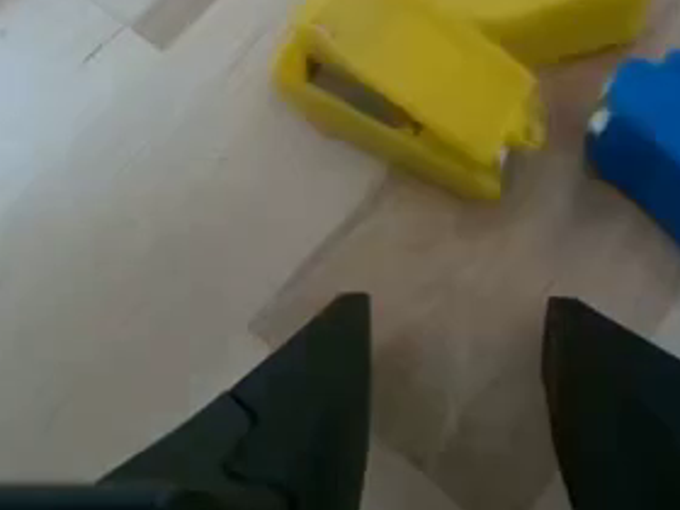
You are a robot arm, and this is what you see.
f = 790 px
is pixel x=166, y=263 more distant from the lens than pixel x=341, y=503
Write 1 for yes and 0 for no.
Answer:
1
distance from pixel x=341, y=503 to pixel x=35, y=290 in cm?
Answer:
6.4 centimeters.
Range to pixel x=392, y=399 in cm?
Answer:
11.3 centimeters.
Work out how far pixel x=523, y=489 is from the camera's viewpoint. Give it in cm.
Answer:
10.7 centimeters.
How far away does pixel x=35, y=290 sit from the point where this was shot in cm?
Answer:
12.3 centimeters.
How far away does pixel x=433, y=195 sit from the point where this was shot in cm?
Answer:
12.2 centimeters.
